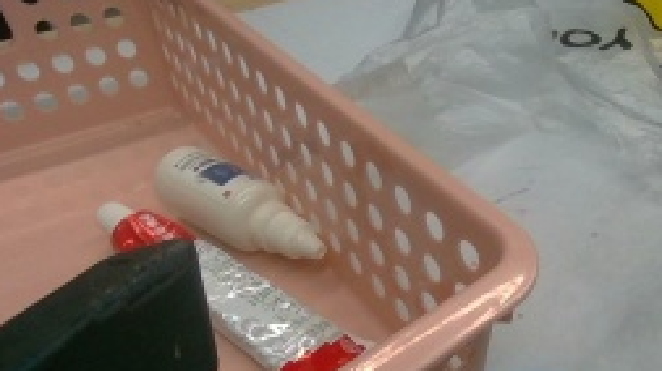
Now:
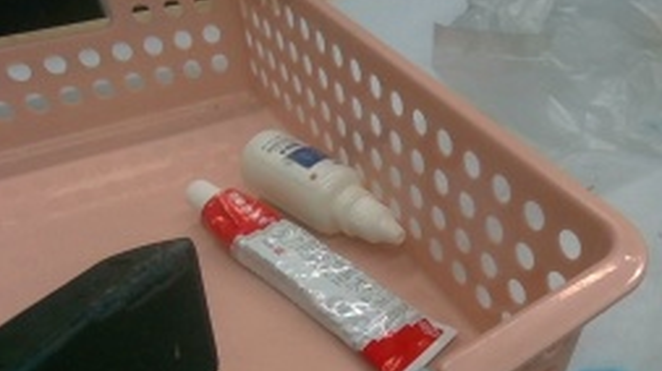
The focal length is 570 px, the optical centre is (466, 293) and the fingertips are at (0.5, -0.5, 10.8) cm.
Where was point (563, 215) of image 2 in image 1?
[460, 225]
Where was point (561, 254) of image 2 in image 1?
[462, 265]
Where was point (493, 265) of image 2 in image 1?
[405, 277]
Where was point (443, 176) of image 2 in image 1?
[351, 188]
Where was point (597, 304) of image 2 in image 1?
[483, 317]
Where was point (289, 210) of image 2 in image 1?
[207, 229]
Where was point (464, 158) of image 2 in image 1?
[366, 169]
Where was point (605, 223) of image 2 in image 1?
[497, 232]
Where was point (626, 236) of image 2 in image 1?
[517, 244]
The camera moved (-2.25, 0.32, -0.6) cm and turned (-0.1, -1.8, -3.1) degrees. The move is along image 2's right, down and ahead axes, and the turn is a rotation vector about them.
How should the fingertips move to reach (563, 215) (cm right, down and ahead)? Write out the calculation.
Match in image 1: (460, 225)
Lens distortion: small
With the camera's turn undone = (460, 225) rotated by (0.1, 1.8, 3.1) degrees = (482, 224)
Parallax in x = 482 - 563 = -81 px
Pixels from centre = 482 - 466 = 16 px
Depth = (focal length * move right - pixels from centre * move ahead) / parallax = (570 * (-2.25) - 16 * (-0.6)) / (-81) = (-1282.5 - (-9.6)) / (-81) = -1272.9 / (-81) = 15.7 cm
Right of the camera = (x - centre x) * depth / focal length = (563 - 466) * 15.7 / 570 = 2.7 cm
Down from the camera = (y - centre y) * depth / focal length = (215 - 293) * 15.7 / 570 = -2.1 cm
From the fingertips = (right, down, depth) - fingertips = (2.7, -2.1, 15.7) - (0.5, -0.5, 10.8) = (2.2, -1.6, 4.9) cm
Between the fingers? no
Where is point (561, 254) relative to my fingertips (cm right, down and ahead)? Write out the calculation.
Match in image 1: (462, 265)
Lens distortion: small
With the camera's turn undone = (462, 265) rotated by (0.1, 1.8, 3.1) degrees = (481, 264)
Parallax in x = 481 - 561 = -80 px
Pixels from centre = 481 - 466 = 15 px
Depth = (focal length * move right - pixels from centre * move ahead) / parallax = (570 * (-2.25) - 15 * (-0.6)) / (-80) = (-1282.5 - (-9)) / (-80) = -1273.5 / (-80) = 15.9 cm
Right of the camera = (x - centre x) * depth / focal length = (561 - 466) * 15.9 / 570 = 2.6 cm
Down from the camera = (y - centre y) * depth / focal length = (254 - 293) * 15.9 / 570 = -1.1 cm
From the fingertips = (right, down, depth) - fingertips = (2.6, -1.1, 15.9) - (0.5, -0.5, 10.8) = (2.1, -0.6, 5.1) cm
Between the fingers? no
